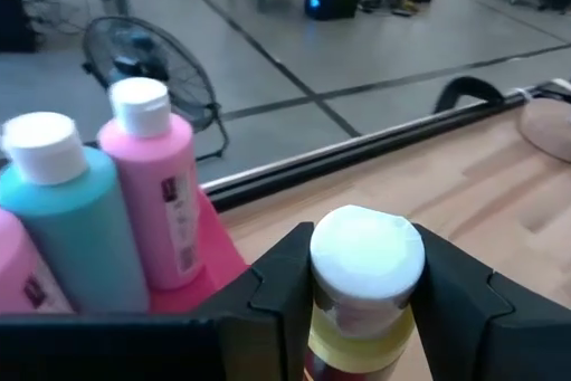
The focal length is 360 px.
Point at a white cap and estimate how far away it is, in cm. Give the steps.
Location: (40, 144)
Endpoints: (31, 113), (52, 185)
Apparent size = √((52 − 31)² + (185 − 113)²) = 75 px
Physical size ≈ 3.3 cm
Depth = focal length × physical size ÷ apparent size = 360 × 3.3 ÷ 75 = 15.8 cm
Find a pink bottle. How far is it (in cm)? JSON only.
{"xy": [145, 136], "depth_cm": 19.6}
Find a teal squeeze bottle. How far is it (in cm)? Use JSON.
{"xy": [56, 186], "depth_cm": 16.4}
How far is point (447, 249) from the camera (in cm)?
8.6
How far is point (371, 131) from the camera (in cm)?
208.3
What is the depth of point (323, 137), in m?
1.961
